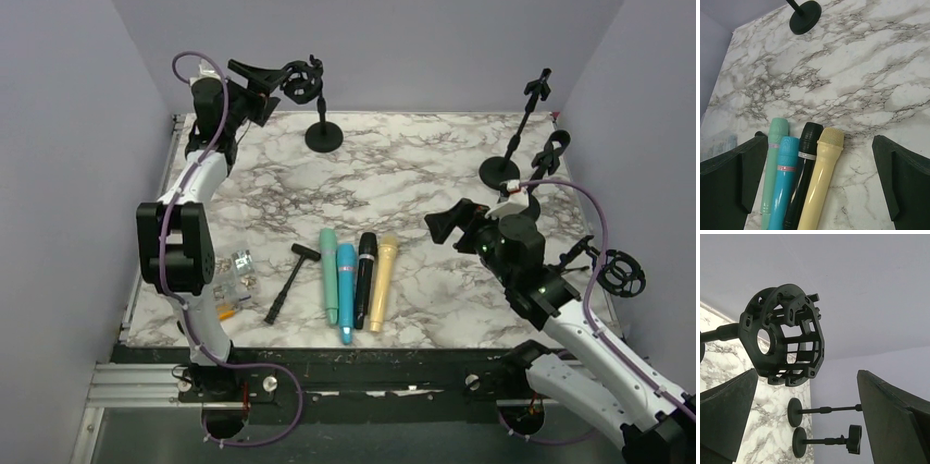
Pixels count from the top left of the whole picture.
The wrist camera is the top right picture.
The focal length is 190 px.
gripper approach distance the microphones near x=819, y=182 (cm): 4.1
